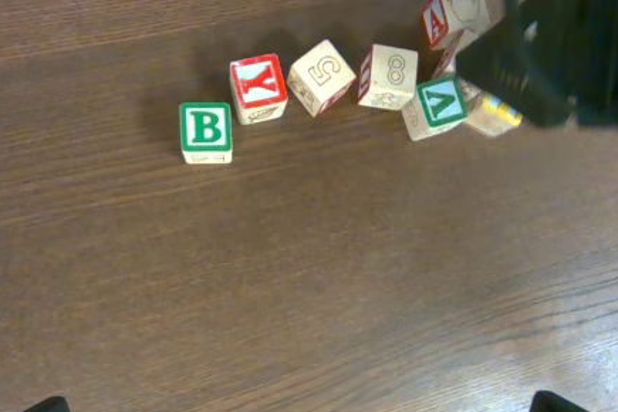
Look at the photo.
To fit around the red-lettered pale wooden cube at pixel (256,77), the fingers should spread 1.3 inches.
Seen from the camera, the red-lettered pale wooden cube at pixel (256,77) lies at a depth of 11.0 inches.
